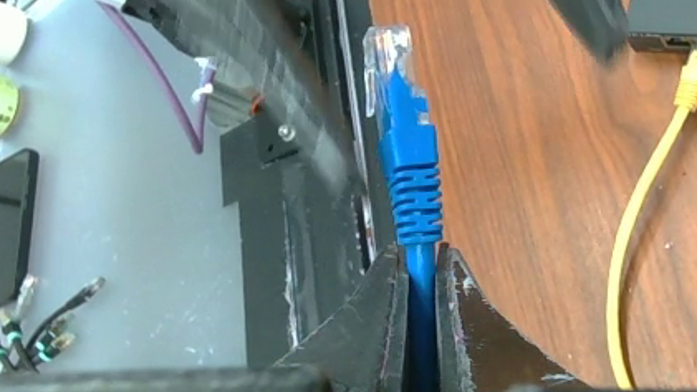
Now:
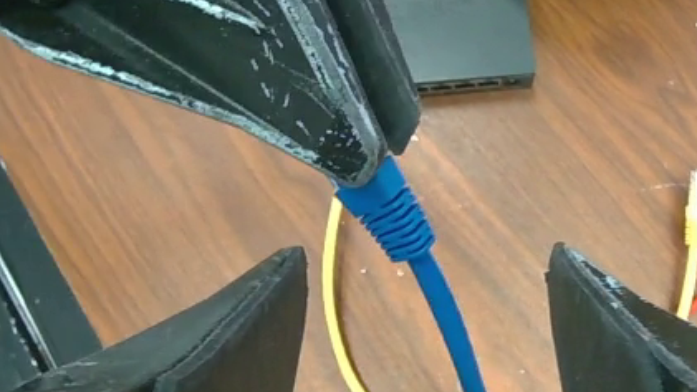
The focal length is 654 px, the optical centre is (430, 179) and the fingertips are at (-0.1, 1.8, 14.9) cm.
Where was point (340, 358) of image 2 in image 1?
[611, 332]
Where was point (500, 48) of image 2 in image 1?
out of view
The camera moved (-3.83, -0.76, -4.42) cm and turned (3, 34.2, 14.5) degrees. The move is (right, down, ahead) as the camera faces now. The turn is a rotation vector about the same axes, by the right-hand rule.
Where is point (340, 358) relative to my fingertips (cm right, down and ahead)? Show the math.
Match in image 1: (611, 332)
Lens distortion: small
Corrected for the turn = (611, 332) rotated by (-3, -34.2, -14.5) degrees = (251, 369)
Parallax in x = 251 - 340 = -89 px
Pixels from centre = 251 - 430 = -179 px
Depth = (focal length * move right - pixels from centre * move ahead) / parallax = (654 * (-3.83) - (-179) * (-4.42)) / (-89) = (-2504.82 - 791.18) / (-89) = -3296 / (-89) = 37.0 cm
Right of the camera = (x - centre x) * depth / focal length = (340 - 430) * 37.0 / 654 = -5.1 cm
Down from the camera = (y - centre y) * depth / focal length = (358 - 179) * 37.0 / 654 = 10.1 cm
Offset = (right, down, depth) - fingertips = (-5.1, 10.1, 37.0) - (-0.1, 1.8, 14.9) = (-5.0, 8.3, 22.1) cm
Is that point where the fingertips would close? no
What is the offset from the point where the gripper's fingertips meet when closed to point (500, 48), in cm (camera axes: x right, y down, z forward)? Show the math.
Match in image 1: out of view, so can't triangulate
Depth ~ 39.5 cm
Right of the camera = (x - centre x) * depth / focal length = (500 - 430) * 39.5 / 654 = 4.2 cm
Down from the camera = (y - centre y) * depth / focal length = (48 - 179) * 39.5 / 654 = -7.9 cm
Offset = (right, down, depth) - fingertips = (4.2, -7.9, 39.5) - (-0.1, 1.8, 14.9) = (4.3, -9.7, 24.6) cm
Is that point where the fingertips would close? no
